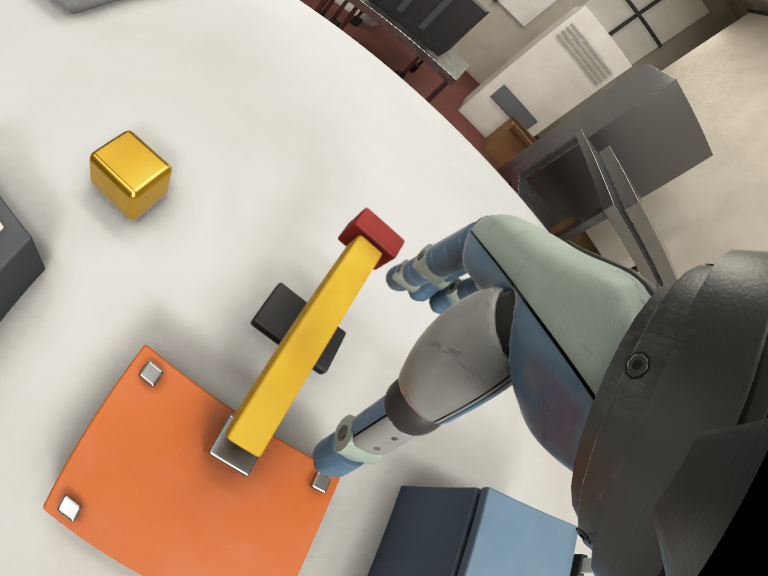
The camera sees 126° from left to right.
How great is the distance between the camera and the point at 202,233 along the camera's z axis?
0.824 ft

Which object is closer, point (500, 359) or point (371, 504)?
point (500, 359)

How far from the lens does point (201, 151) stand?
0.277 meters

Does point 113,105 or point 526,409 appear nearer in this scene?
point 526,409

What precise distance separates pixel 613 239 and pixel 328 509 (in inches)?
101.73

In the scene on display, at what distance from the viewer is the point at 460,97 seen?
3.424 metres

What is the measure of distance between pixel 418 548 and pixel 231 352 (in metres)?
0.197

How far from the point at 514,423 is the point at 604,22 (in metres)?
5.183

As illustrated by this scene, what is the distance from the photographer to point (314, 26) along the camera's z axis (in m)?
0.505

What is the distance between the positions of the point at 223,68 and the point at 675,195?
2664 millimetres

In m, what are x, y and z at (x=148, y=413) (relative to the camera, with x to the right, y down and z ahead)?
(-0.130, 0.069, 0.153)

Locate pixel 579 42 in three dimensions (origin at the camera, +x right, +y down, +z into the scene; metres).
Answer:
(1.746, -2.193, 2.218)

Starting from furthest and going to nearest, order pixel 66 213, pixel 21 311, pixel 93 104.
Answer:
1. pixel 93 104
2. pixel 66 213
3. pixel 21 311

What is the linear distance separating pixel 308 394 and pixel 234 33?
48.3cm

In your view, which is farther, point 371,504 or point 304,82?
point 304,82

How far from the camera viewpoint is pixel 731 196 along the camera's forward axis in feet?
4.303

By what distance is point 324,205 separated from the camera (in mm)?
344

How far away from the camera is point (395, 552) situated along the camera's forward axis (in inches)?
8.33

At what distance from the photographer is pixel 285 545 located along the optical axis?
0.164 meters

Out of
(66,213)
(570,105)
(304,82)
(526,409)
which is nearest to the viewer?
(526,409)

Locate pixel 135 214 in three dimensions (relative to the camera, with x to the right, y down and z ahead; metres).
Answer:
(-0.184, -0.055, 0.209)

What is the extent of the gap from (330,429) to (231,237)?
0.174m

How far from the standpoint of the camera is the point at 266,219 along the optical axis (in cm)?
29.5
